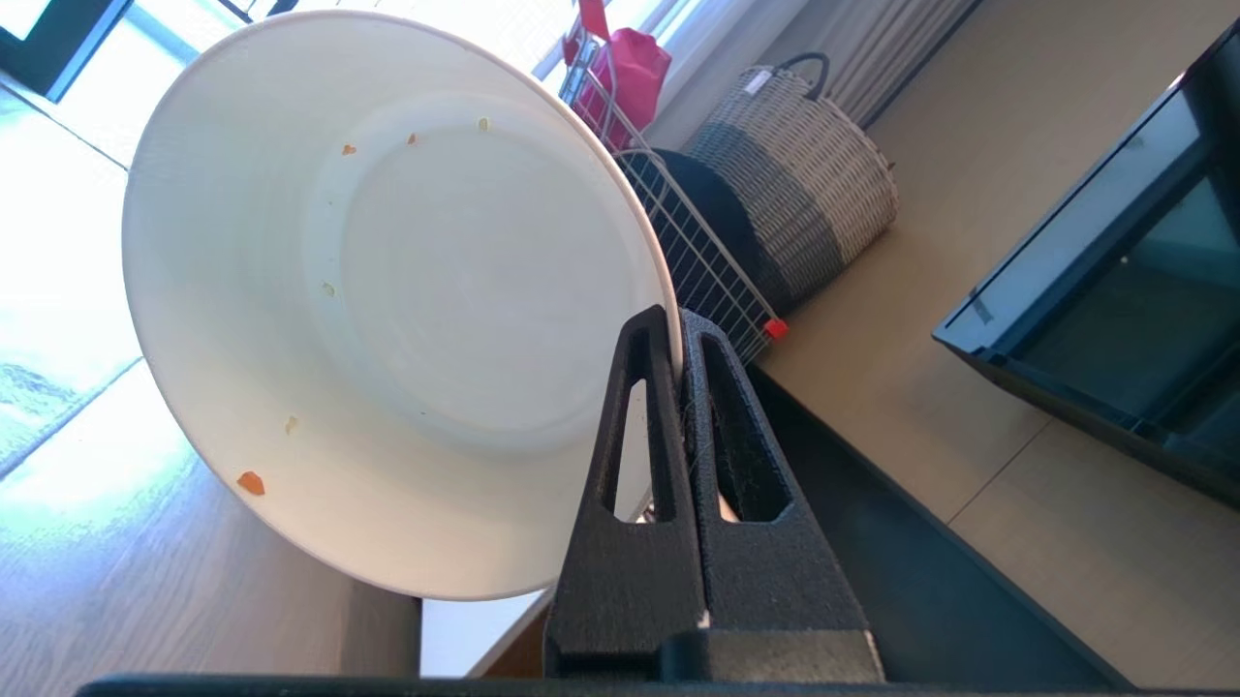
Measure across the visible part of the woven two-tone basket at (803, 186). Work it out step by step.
Actual size ≈ 39.3 cm
Opposite edges: (740, 75), (847, 263)
Size in pixels = sqrt((847 - 740)^2 + (263 - 75)^2) = 216 px
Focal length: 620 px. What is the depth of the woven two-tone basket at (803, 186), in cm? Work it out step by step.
Distance = focal length * actual size / size in pixels = 620 * 39.3 / 216 = 112.8 cm
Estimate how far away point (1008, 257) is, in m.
0.860
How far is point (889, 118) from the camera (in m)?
1.277
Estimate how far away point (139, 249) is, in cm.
12.8
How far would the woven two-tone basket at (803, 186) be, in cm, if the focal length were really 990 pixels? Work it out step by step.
Distance = focal length * actual size / size in pixels = 990 * 39.3 / 216 = 180.1 cm
